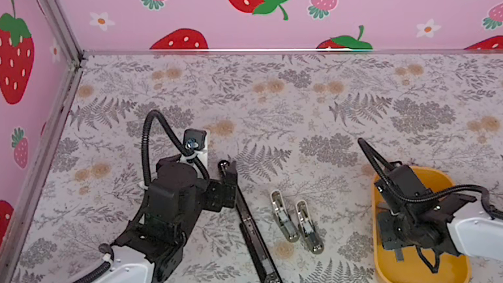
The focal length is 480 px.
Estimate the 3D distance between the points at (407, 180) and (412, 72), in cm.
52.5
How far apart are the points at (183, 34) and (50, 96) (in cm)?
36.4
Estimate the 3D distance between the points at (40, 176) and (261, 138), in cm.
49.8
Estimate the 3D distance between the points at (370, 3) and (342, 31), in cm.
9.9
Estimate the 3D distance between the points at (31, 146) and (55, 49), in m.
0.26
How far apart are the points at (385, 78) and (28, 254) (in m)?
0.87
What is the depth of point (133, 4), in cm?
116.2
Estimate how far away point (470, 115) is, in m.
1.11
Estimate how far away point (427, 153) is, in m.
1.05
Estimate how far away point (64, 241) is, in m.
0.92
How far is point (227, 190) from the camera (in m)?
0.81
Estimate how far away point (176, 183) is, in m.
0.66
